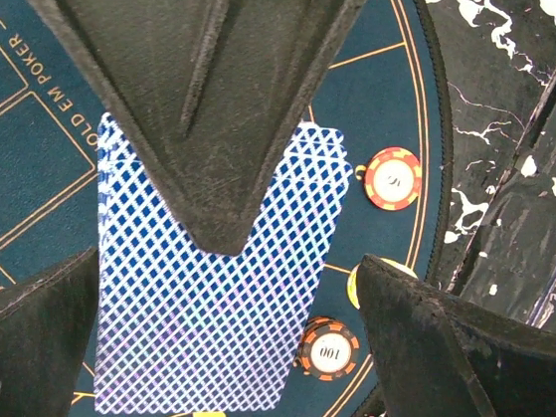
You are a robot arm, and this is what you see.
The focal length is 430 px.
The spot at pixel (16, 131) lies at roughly 249 mm from the camera.
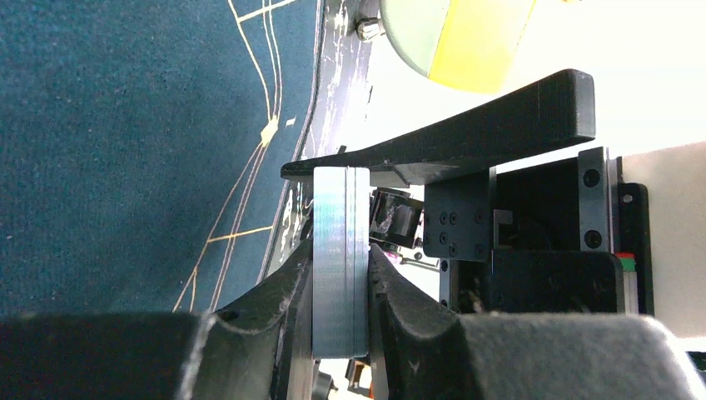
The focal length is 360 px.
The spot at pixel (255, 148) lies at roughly 194 mm from the camera.
